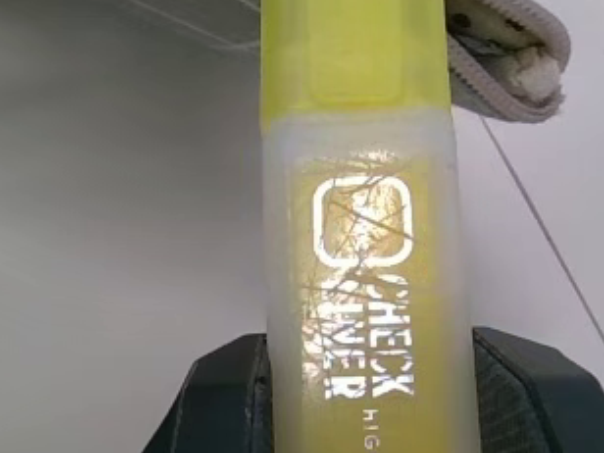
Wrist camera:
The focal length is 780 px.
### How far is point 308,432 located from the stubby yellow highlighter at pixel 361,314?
1.4 centimeters

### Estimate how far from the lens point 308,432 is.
8.1 centimeters

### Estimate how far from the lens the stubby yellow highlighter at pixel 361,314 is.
8.5 centimeters

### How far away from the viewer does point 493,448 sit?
7.9 centimeters

